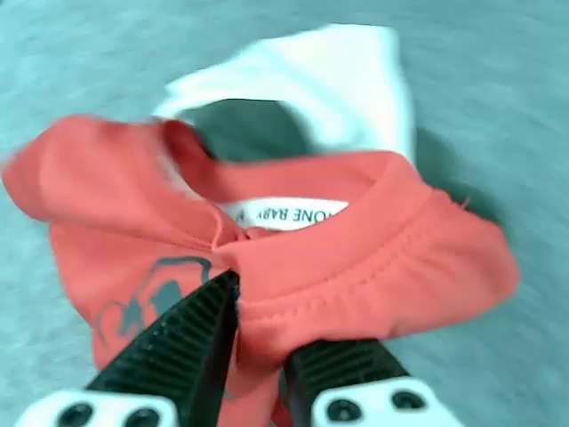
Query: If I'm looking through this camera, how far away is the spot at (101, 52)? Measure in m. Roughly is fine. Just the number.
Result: 0.31
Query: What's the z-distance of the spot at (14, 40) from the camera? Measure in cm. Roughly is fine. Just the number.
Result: 32
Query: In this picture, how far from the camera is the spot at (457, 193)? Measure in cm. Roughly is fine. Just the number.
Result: 28
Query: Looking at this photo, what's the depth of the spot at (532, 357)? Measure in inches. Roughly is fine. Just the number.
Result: 10
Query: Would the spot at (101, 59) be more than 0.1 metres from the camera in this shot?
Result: yes
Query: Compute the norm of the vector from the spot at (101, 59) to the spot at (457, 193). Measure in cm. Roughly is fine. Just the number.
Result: 28
